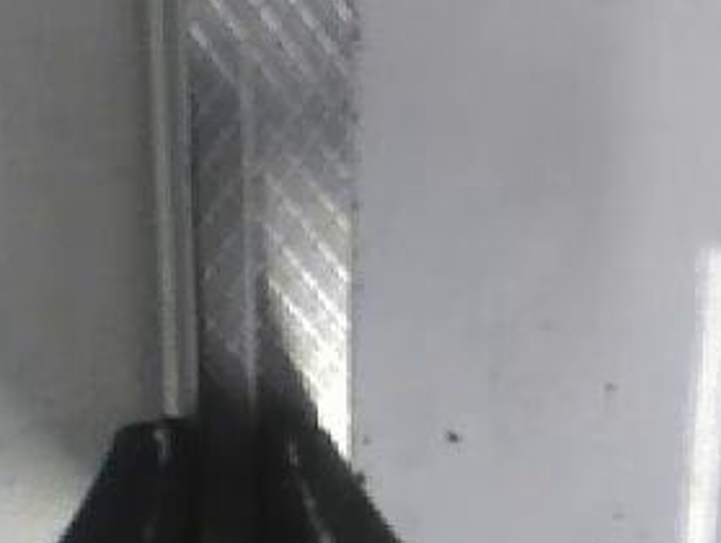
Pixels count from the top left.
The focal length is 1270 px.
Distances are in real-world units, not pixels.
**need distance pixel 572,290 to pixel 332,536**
5.0 cm

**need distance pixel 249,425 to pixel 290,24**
3.6 cm

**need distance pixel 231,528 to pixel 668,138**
5.9 cm

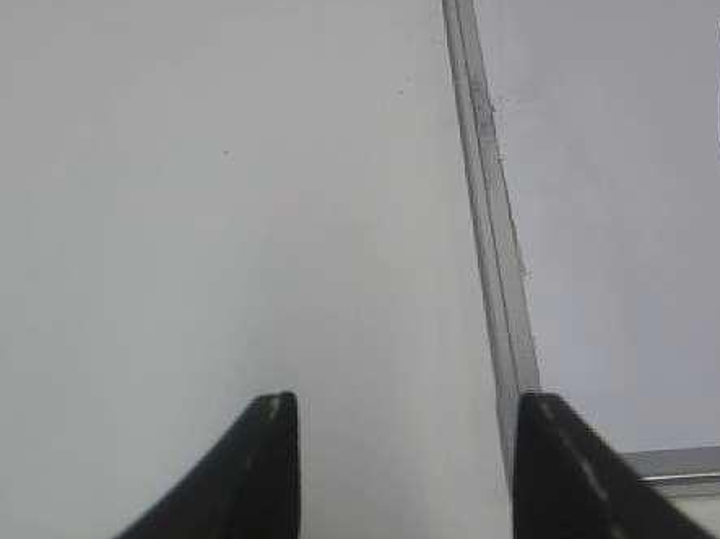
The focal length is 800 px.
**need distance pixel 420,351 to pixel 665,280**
12.5 cm

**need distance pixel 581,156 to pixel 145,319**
25.2 cm

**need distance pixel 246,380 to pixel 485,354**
11.6 cm

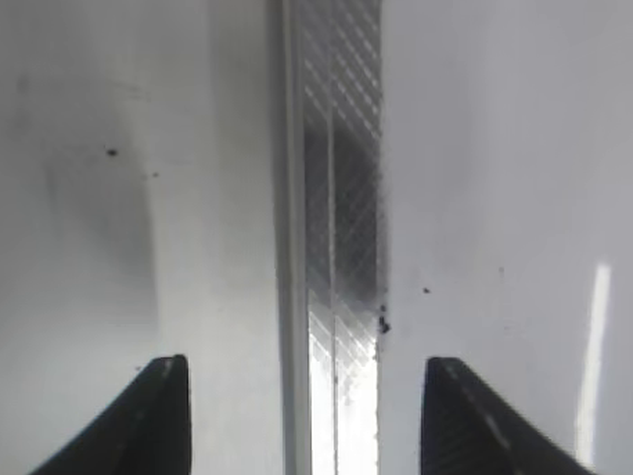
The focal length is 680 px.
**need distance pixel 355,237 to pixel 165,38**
5.6 cm

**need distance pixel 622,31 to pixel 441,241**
5.8 cm

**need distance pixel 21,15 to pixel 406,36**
7.3 cm

